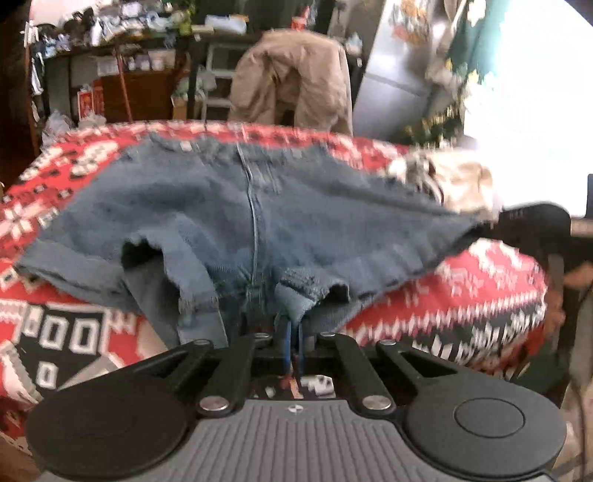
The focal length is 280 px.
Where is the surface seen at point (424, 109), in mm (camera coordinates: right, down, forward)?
(850, -995, 1498)

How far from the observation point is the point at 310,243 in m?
0.269

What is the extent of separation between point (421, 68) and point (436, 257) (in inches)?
67.08

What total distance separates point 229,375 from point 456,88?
1.820 metres

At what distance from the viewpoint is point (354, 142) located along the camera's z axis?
0.586 m

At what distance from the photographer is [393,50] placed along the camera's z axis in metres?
1.202

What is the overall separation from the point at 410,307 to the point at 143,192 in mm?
295

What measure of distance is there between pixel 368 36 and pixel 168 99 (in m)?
1.277

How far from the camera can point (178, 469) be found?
3.9 centimetres

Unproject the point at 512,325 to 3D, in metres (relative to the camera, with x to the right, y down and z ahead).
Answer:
(0.274, 0.084, 0.263)

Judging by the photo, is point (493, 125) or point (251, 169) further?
point (493, 125)

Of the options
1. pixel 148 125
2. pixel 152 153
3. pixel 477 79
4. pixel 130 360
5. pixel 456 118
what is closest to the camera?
pixel 130 360

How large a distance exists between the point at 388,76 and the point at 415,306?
1.627m

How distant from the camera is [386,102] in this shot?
1.451 m

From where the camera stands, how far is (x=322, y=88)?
91.6 centimetres

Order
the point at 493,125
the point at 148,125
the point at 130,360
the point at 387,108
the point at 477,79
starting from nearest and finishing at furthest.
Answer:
1. the point at 130,360
2. the point at 148,125
3. the point at 477,79
4. the point at 493,125
5. the point at 387,108

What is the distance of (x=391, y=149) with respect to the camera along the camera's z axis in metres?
0.614

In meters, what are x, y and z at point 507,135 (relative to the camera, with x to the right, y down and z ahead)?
(1.075, -0.631, 0.992)

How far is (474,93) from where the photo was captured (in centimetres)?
106.3

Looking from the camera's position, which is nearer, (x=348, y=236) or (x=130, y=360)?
(x=130, y=360)

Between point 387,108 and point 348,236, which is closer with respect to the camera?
point 348,236

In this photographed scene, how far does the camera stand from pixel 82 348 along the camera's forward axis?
0.504 ft

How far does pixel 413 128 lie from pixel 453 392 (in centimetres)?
179.2
